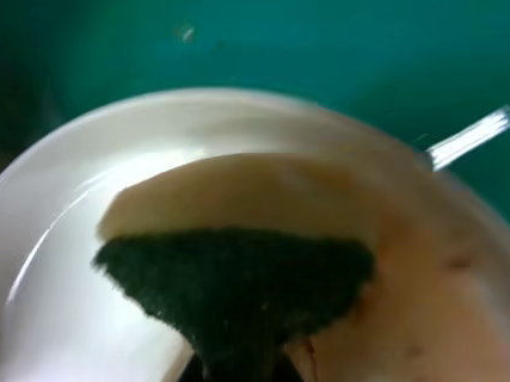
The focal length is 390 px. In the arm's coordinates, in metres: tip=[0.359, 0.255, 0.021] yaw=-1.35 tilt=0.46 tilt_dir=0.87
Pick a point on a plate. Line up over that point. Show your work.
Plate: pixel (63, 297)
Spot straight below the gripper: (257, 326)
Gap right in the picture ≈ -0.070 m
Gap up in the picture ≈ 0.002 m
Picture right, in the arm's axes = (cos(yaw), sin(yaw)) = (cos(-1.35), sin(-1.35)) = (0.219, -0.976)
Picture up, in the arm's axes = (-sin(yaw), cos(yaw)) = (0.976, 0.219)
Move = gap right × picture right + gap up × picture up = -0.070 × (0.219, -0.976) + 0.002 × (0.976, 0.219) = (-0.013, 0.069) m
Target = tip + move = (0.359, 0.255) + (-0.013, 0.069) = (0.346, 0.324) m
Distance to move = √((-0.013)² + 0.069²) = 0.070 m
Already lined up (within 0.02 m)? 0.070 ≥ 0.02, so no
